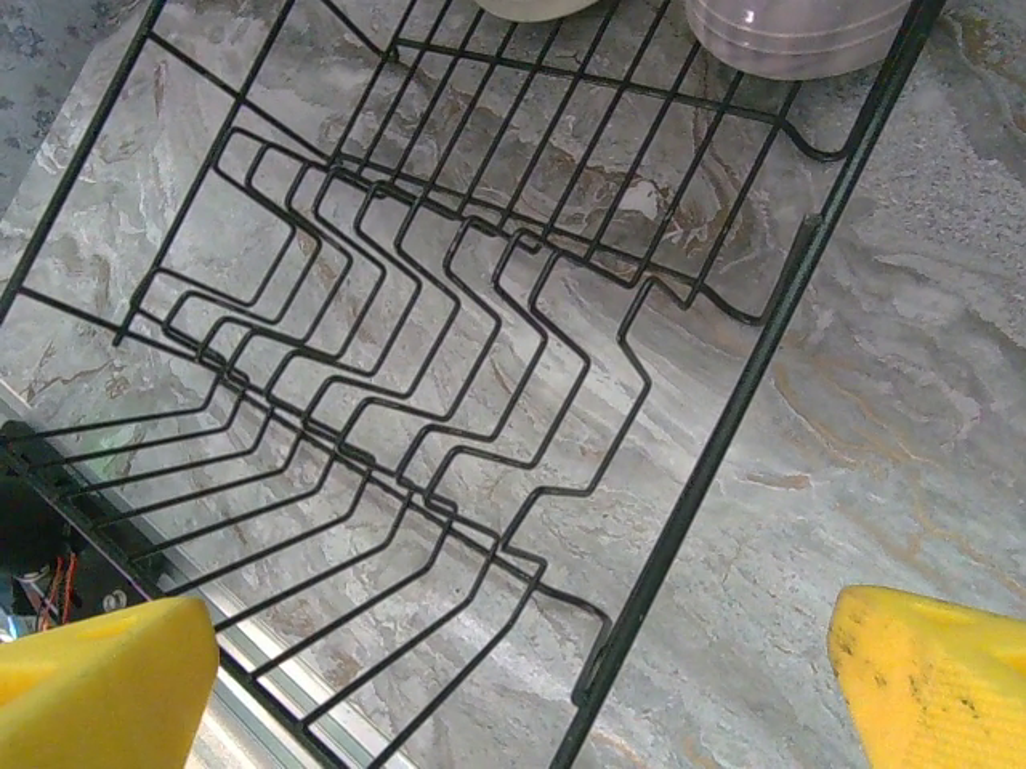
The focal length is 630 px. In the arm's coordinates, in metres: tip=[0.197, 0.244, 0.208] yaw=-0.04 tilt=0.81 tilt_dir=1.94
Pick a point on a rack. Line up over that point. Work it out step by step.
Rack: pixel (382, 268)
Spot straight below the gripper: (638, 596)
Error right in the image ≈ -0.159 m
Error up in the image ≈ 0.176 m
Image right, in the arm's axes = (cos(yaw), sin(yaw)) = (cos(-0.04), sin(-0.04)) = (0.999, -0.040)
Image up, in the arm's axes = (-sin(yaw), cos(yaw)) = (0.040, 0.999)
Move = error right × image right + error up × image up = -0.159 × (0.999, -0.040) + 0.176 × (0.040, 0.999) = (-0.152, 0.182) m
New position = tip + move = (0.197, 0.244) + (-0.152, 0.182) = (0.045, 0.426) m
Length of the move = √((-0.152)² + 0.182²) = 0.237 m
Lined up already (within 0.02 m)? 0.237 ≥ 0.02, so no
